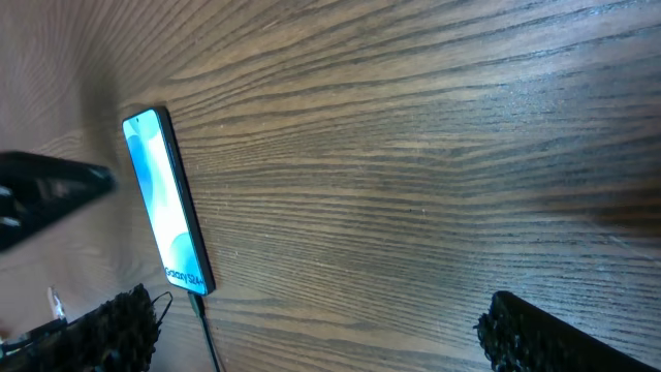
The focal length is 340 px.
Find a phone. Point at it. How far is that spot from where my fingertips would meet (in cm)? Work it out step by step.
Where the fingertips would meet: pixel (326, 307), depth ≈ 9.5 cm
Phone: pixel (148, 127), depth ≈ 26.3 cm
Forward = object depth − fingertip depth = 26.3 − 9.5 = 16.8 cm
Right of the fingertips ≈ -14.1 cm
Down from the fingertips ≈ -8.0 cm
Total distance = √(forward² + right² + down²) = √(16.8² + (-14.1)² + (-8.0)²) = 23.3 cm
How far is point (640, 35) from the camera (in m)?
0.091
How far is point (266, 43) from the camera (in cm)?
17.5
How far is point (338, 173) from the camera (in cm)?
16.8
